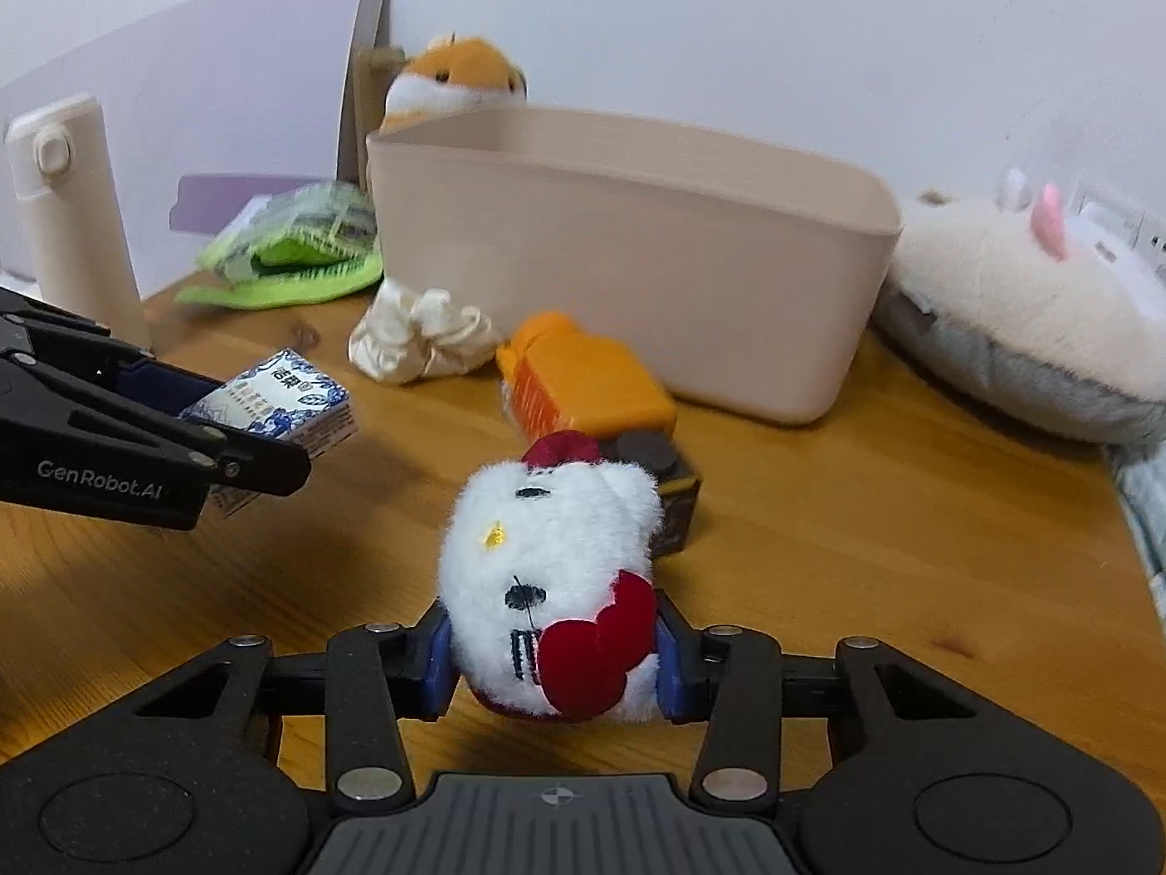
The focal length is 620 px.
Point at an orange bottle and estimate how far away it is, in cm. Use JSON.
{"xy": [584, 386], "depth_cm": 24.1}
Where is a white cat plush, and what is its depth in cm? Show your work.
Location: (551, 577)
Endpoints: (437, 575), (652, 577)
Span in the image = sqrt((652 - 437)**2 + (577 - 575)**2) = 215 px
Physical span ~ 4.3 cm
Depth = focal length * physical span / span in the image = 620 * 4.3 / 215 = 12.4 cm
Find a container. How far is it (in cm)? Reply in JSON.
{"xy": [626, 253], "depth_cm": 27.6}
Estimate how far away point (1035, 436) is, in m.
0.333
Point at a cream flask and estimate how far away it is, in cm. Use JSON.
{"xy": [74, 212], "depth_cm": 24.9}
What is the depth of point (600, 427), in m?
0.227
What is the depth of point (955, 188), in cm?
47.4
